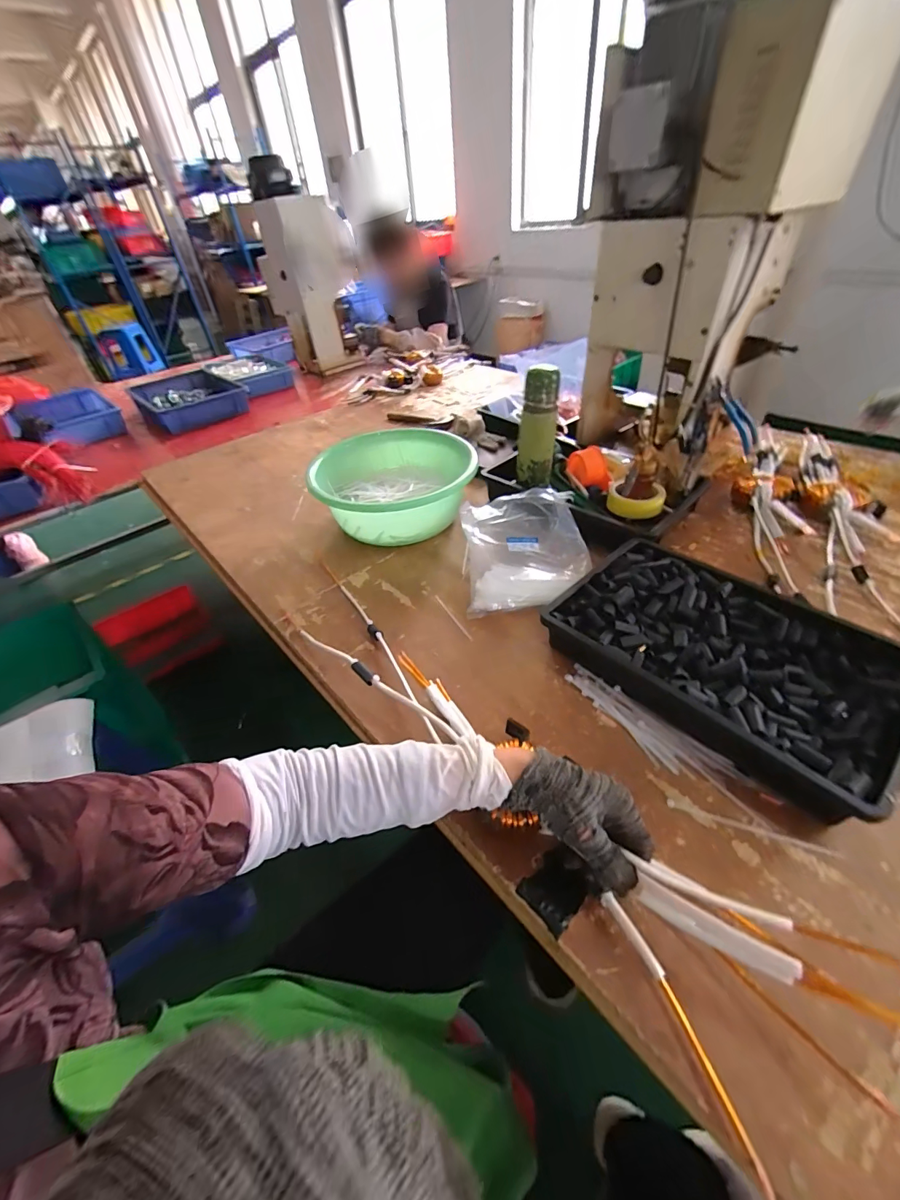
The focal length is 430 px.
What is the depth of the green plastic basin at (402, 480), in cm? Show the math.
Endpoints: (306, 474), (476, 474)
Physical size ≈ 34.1 cm
Apparent size = 476 − 306 = 170 px
Depth = focal length × physical size / apparent size = 430 × 34.1 / 170 = 86.3 cm
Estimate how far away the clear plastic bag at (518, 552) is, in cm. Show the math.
Endpoints: (464, 569), (587, 547)
Physical size ≈ 20.9 cm
Apparent size = √((587 − 464)² + (569 − 547)²) = 125 px
Depth = focal length × physical size / apparent size = 430 × 20.9 / 125 = 71.9 cm
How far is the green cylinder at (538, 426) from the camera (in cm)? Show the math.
Endpoints: (543, 364), (531, 487)
Physical size ≈ 23.1 cm
Apparent size = √((543 − 531)² + (487 − 364)²) = 124 px
Depth = focal length × physical size / apparent size = 430 × 23.1 / 124 = 80.1 cm
